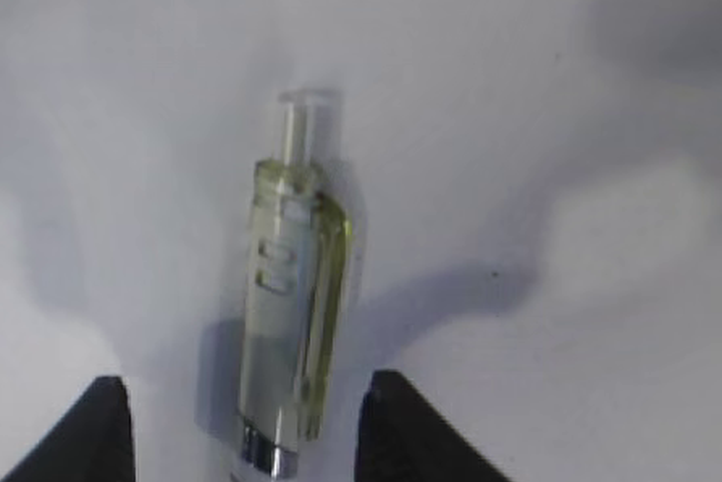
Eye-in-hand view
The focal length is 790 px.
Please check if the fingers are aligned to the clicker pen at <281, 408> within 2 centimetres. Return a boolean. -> True
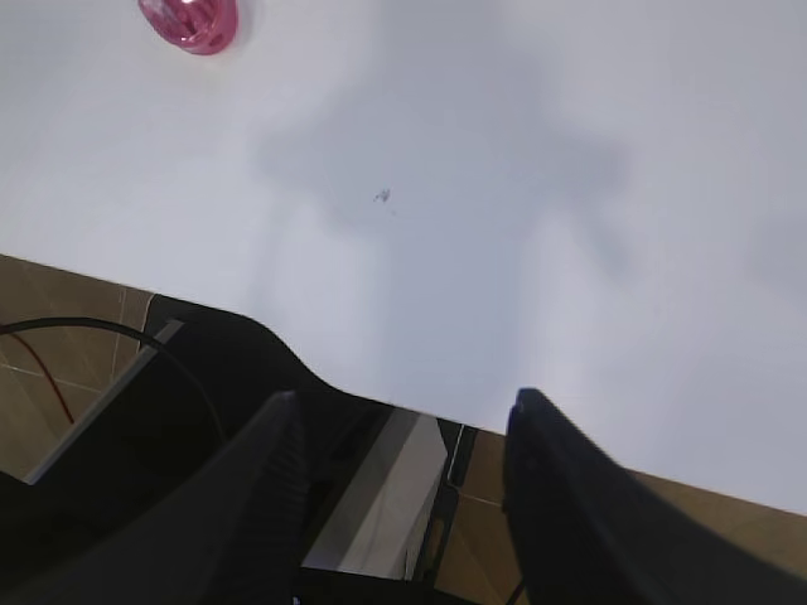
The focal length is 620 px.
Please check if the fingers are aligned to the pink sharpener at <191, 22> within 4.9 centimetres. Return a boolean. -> False
